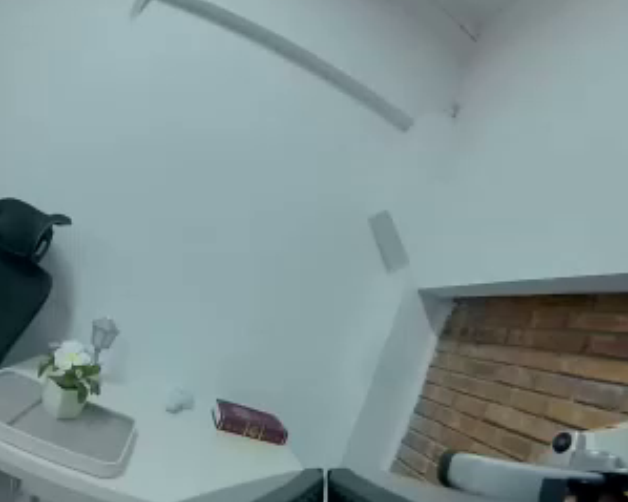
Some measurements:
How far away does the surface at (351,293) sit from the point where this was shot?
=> 116.0 cm
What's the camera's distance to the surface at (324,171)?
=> 121.4 cm
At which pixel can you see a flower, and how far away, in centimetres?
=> (72,374), 44.5 cm
